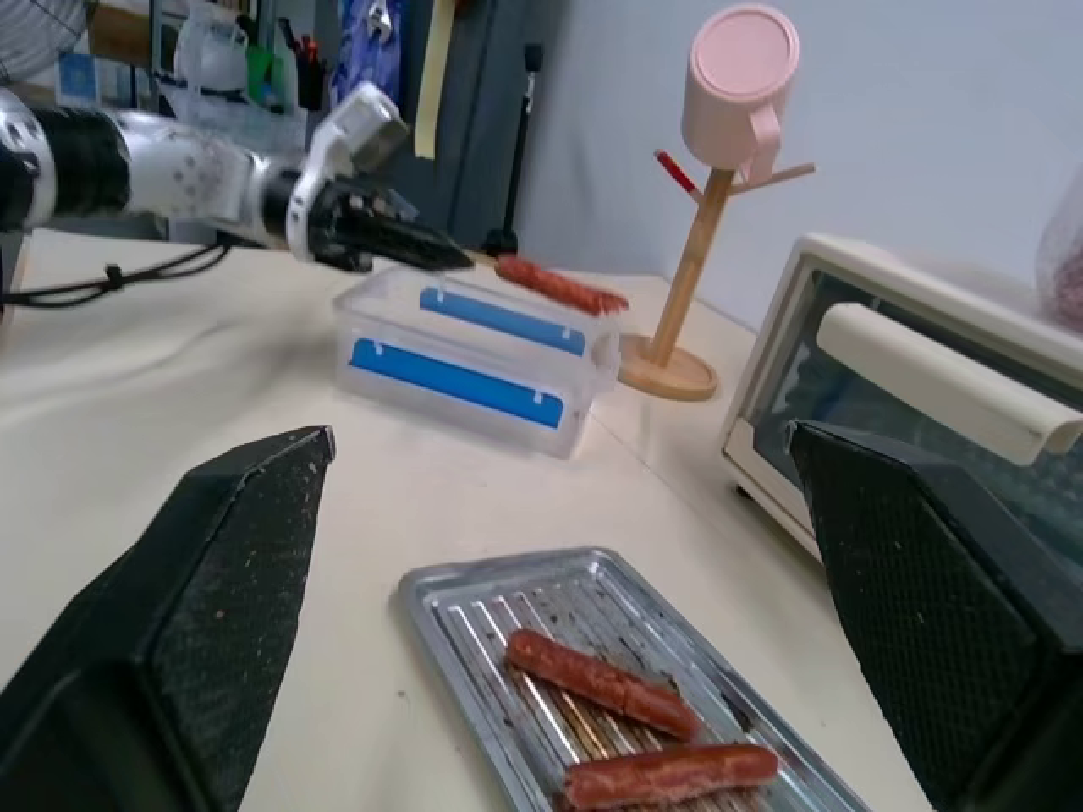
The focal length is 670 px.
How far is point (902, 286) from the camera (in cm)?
36.2
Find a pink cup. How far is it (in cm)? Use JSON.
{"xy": [740, 66], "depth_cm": 48.5}
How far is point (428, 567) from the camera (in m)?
0.32
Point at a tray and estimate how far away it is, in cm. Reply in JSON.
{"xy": [456, 630], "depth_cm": 30.2}
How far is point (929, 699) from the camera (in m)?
0.07
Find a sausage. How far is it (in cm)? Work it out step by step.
Pixel: (559, 285)
Edge pixels: (494, 263), (621, 310)
Apparent size = sqrt((621 - 494)**2 + (310 - 263)**2) = 135 px
True size ~ 9.3 cm
Depth = focal length * true size / apparent size = 670 * 9.3 / 135 = 46.2 cm
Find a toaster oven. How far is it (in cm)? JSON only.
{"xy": [914, 379], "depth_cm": 31.6}
